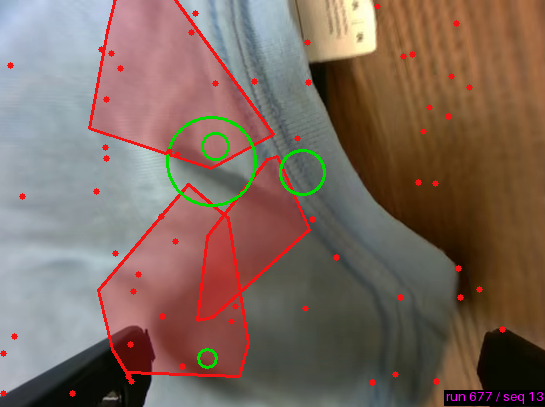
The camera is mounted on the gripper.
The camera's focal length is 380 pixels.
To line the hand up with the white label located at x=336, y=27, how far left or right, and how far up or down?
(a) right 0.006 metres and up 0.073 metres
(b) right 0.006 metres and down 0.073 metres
a
